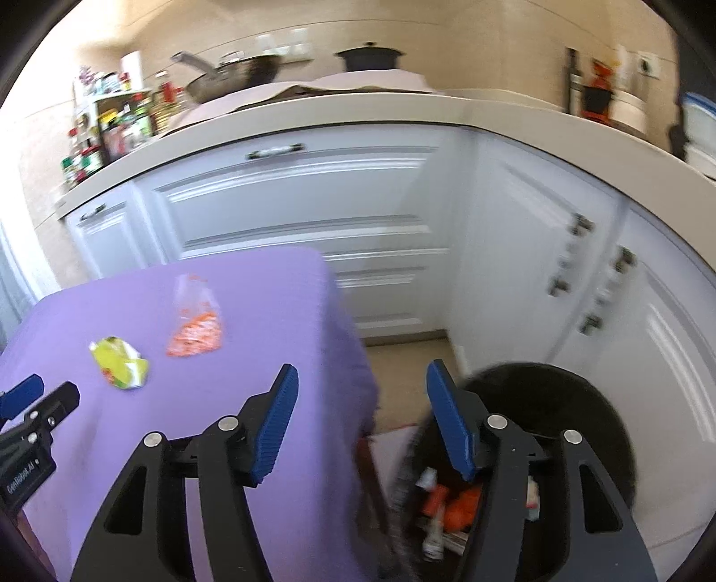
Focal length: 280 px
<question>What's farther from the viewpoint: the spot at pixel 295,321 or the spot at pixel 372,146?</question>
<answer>spot at pixel 372,146</answer>
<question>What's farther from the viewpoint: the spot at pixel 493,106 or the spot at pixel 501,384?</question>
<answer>spot at pixel 493,106</answer>
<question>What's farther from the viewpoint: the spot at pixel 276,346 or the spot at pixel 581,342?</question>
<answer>spot at pixel 581,342</answer>
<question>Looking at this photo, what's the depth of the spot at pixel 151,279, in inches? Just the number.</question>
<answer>11.2</answer>
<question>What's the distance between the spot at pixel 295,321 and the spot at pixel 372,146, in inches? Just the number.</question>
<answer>17.1</answer>
